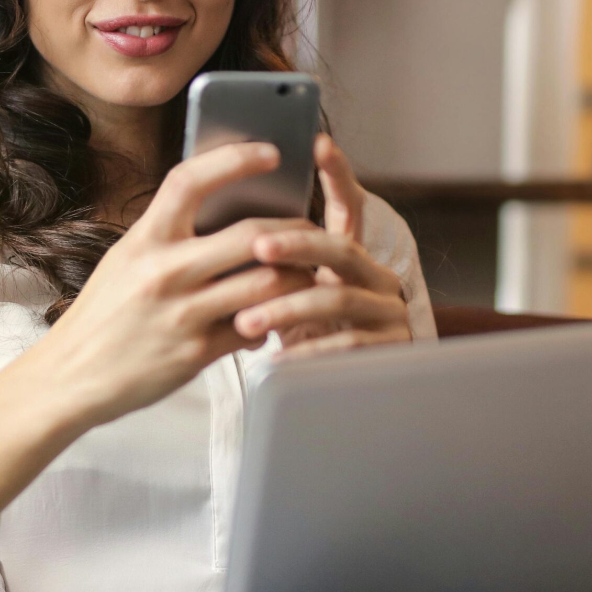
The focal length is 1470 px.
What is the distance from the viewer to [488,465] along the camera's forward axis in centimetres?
62

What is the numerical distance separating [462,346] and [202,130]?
0.20 m

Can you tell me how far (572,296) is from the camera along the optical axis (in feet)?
11.9

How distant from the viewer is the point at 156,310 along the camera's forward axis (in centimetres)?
70

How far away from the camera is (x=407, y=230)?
130 cm

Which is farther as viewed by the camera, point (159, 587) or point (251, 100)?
point (159, 587)

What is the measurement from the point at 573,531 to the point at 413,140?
249cm

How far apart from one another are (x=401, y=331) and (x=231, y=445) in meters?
0.24

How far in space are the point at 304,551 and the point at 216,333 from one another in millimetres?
168

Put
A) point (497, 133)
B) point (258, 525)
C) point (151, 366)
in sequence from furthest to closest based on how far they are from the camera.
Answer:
point (497, 133), point (151, 366), point (258, 525)

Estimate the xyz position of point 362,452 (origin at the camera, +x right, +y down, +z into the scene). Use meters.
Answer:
(0.03, 0.06, 0.59)

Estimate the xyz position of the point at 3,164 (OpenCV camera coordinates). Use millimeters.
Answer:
(-225, -101, 1128)

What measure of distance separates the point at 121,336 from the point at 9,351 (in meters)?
0.35

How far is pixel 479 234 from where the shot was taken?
8.50 ft

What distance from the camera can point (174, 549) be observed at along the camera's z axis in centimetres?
100

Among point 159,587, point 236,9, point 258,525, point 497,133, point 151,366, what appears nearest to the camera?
point 258,525

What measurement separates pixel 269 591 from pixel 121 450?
430mm

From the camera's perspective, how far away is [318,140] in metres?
0.77

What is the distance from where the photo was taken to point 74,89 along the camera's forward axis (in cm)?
119

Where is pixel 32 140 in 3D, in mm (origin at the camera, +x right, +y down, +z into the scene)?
(-209, -124, 1161)

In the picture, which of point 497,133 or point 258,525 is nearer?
point 258,525

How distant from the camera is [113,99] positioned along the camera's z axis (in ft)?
3.66
